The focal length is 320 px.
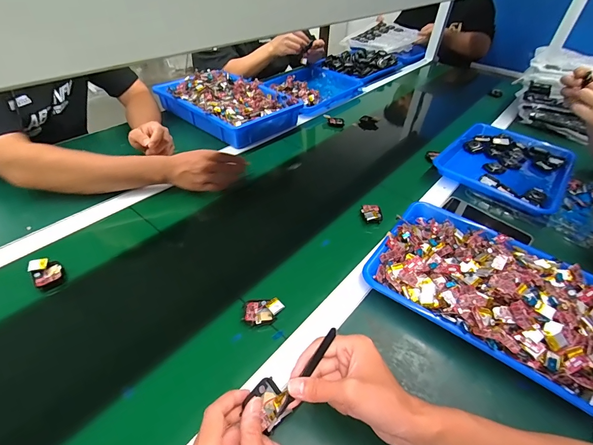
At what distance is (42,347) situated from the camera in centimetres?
70.2

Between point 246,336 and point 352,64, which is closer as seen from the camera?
point 246,336

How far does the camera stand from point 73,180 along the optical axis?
0.580 meters

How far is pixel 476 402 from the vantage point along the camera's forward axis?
38.8cm

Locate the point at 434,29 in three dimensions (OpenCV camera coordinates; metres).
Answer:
(0.586, -0.819, 1.370)

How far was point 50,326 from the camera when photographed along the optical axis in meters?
0.716

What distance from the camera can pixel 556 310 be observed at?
411mm

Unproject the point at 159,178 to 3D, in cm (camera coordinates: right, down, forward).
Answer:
(-26.1, -8.4, 61.5)

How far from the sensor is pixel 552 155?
31.28 inches

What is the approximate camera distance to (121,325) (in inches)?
31.98

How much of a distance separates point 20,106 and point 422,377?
878 mm

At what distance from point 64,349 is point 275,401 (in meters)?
0.649

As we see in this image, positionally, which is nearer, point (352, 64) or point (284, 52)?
point (284, 52)

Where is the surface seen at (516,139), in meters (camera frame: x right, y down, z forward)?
(0.563, -0.212, 0.824)

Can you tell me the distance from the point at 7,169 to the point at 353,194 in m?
1.717

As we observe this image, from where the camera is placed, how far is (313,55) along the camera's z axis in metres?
1.097

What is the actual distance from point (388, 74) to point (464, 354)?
43.97 inches

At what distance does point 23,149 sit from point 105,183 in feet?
0.428

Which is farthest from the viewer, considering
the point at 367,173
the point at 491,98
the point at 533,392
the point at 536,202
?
the point at 367,173

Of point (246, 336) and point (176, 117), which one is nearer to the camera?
point (246, 336)

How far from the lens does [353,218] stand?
63.2 cm

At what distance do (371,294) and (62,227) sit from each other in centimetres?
52.4

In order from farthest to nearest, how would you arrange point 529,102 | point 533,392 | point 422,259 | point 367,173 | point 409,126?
point 367,173, point 409,126, point 529,102, point 422,259, point 533,392
